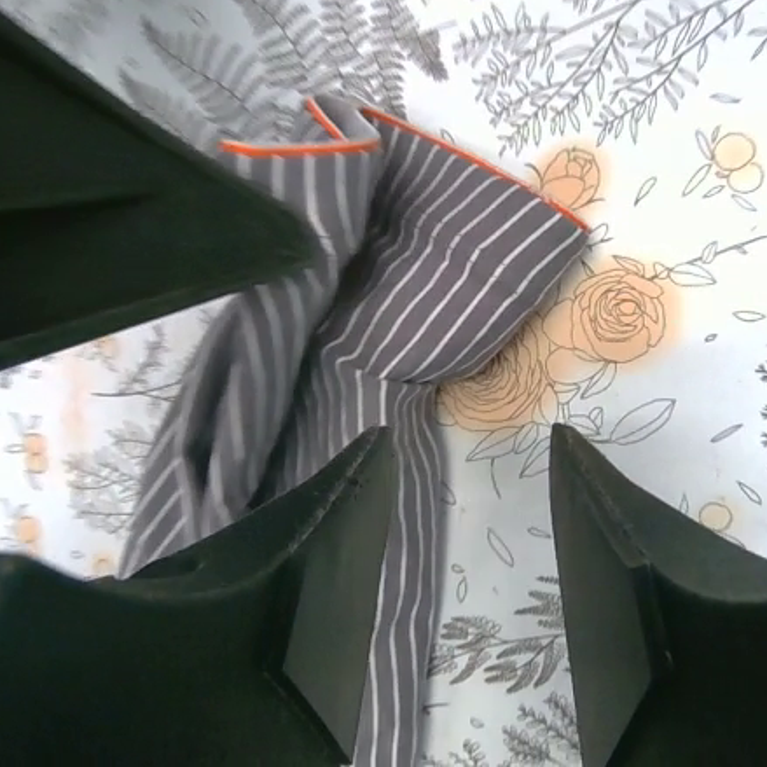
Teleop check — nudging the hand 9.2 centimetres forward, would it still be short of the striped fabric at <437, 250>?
no

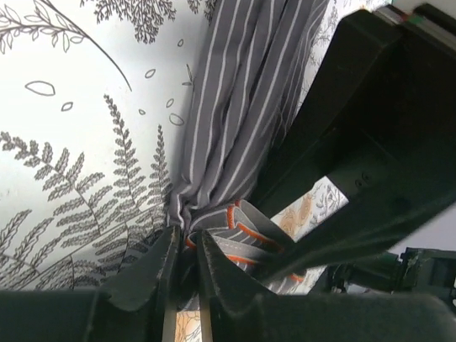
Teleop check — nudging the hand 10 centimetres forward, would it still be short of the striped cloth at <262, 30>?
no

